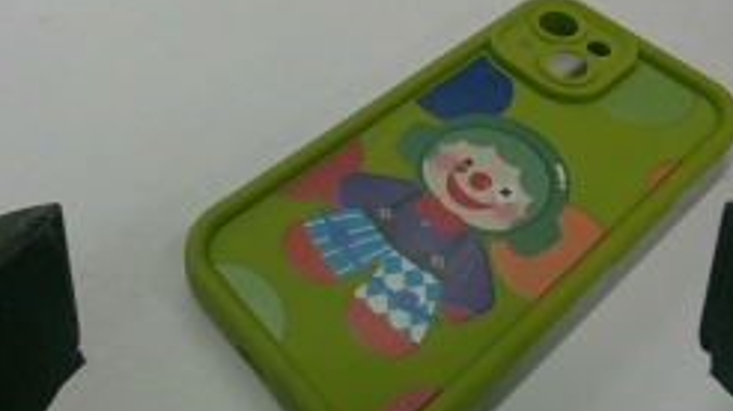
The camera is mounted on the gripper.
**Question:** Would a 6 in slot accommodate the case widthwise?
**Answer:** Yep.

